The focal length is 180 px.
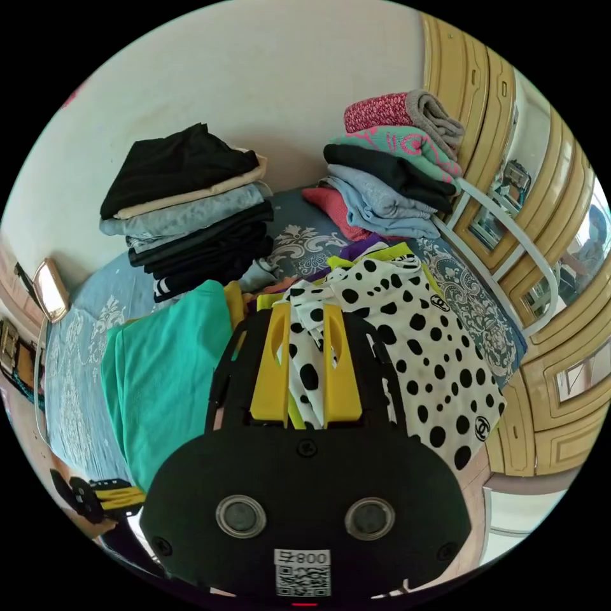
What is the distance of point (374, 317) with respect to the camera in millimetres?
251

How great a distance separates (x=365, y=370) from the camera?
7.5 cm

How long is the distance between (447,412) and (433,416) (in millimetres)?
26

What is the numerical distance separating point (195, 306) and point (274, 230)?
15.67 inches

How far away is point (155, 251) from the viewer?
0.326 meters

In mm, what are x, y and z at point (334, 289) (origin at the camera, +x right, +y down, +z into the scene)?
(42, -33, 271)

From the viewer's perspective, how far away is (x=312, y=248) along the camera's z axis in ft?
1.724

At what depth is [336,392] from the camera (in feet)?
0.219

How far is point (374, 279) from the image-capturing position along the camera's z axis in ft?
0.912

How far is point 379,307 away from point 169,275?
0.501 metres

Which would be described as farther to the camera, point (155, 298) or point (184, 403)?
point (155, 298)

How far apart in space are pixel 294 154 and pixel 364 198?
0.424 meters

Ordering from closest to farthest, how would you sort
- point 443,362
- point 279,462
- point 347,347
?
point 279,462 → point 347,347 → point 443,362

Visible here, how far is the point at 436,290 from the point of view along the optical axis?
0.301 m

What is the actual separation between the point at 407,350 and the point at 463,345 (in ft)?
0.374

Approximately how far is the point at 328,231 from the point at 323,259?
0.134 metres

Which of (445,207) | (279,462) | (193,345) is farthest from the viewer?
(445,207)

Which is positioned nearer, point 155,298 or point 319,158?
point 155,298

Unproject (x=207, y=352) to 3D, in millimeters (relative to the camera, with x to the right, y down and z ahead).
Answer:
(-161, 68, 256)

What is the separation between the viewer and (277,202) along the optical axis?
0.667 metres

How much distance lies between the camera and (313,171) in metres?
0.680

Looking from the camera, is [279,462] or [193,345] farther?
[193,345]

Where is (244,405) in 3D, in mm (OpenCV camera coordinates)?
(-24, 37, 61)
